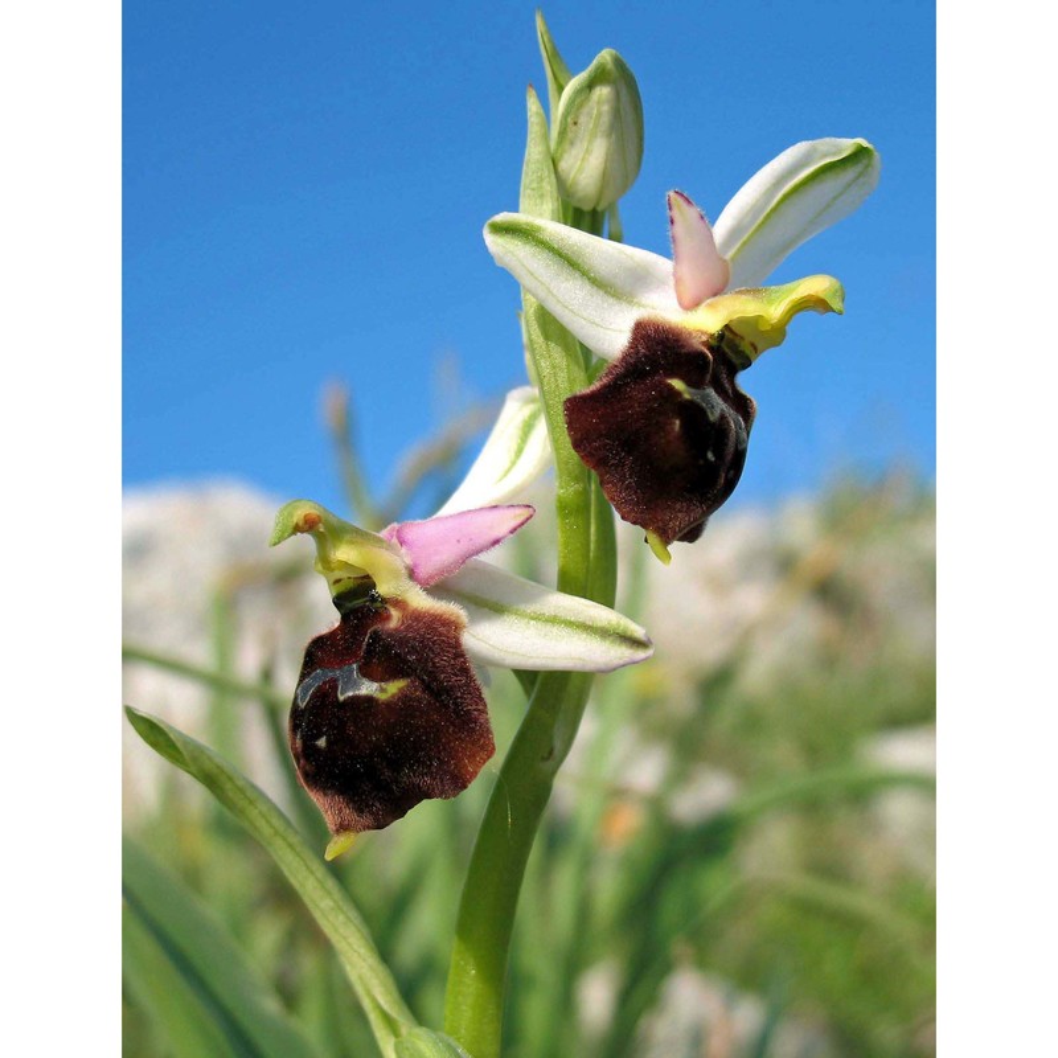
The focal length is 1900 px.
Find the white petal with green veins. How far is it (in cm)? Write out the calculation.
Location: (537, 623)
Opposite edges: (431, 591), (648, 655)
Span in pixels = √((648 − 431)² + (655 − 591)²) = 226 px
True span ≈ 1.4 cm
Depth = focal length × true span ÷ span in pixels = 1900 × 1.4 ÷ 226 = 11.8 cm
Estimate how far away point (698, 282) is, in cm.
12.3
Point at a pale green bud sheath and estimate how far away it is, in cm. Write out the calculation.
Location: (598, 134)
Opposite edges: (589, 208), (610, 49)
Span in pixels = √((610 − 589)² + (208 − 49)²) = 160 px
True span ≈ 1.1 cm
Depth = focal length × true span ÷ span in pixels = 1900 × 1.1 ÷ 160 = 13.1 cm
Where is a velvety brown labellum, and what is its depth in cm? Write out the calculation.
Location: (388, 713)
Opposite edges: (356, 829), (417, 607)
Span in pixels = √((417 − 356)² + (829 − 607)²) = 230 px
True span ≈ 1.4 cm
Depth = focal length × true span ÷ span in pixels = 1900 × 1.4 ÷ 230 = 11.6 cm
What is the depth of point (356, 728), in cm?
11.8
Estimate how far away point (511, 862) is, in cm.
12.5
